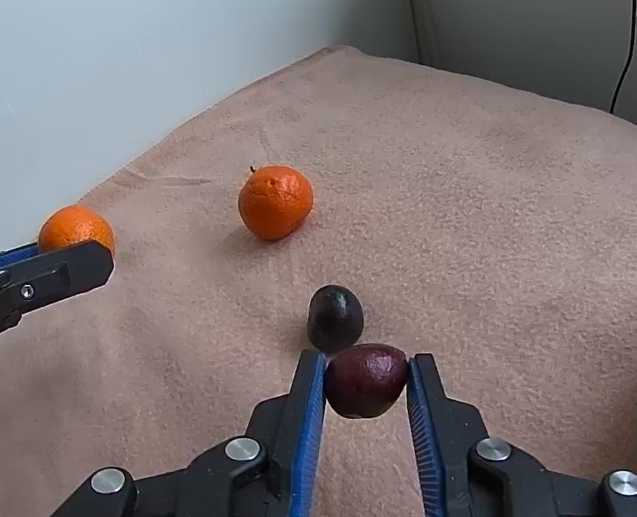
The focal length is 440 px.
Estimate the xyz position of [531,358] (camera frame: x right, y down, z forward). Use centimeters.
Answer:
(8.4, 4.0, 15.7)

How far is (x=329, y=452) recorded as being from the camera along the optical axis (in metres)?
0.15

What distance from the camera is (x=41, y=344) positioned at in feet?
0.77

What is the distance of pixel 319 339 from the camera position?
0.602 ft

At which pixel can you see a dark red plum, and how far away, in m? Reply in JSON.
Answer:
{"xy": [366, 389], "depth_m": 0.110}

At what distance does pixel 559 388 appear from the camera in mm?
145

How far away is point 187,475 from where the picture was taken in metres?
0.07

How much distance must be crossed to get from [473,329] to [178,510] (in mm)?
143

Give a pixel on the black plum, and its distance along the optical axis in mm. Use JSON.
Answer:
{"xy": [335, 318], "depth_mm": 179}

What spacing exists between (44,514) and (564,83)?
53.5 centimetres

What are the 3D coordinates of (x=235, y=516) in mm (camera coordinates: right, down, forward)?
(-15, 45, 67)

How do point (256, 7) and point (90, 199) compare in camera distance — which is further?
point (256, 7)

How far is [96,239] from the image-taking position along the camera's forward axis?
169 millimetres

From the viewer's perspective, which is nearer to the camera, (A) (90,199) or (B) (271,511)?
(B) (271,511)

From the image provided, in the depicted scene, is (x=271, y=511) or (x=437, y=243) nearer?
(x=271, y=511)

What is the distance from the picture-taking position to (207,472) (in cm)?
7.4

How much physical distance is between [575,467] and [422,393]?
0.263 ft

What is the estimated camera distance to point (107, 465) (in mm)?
172

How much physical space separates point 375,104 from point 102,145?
21.9cm
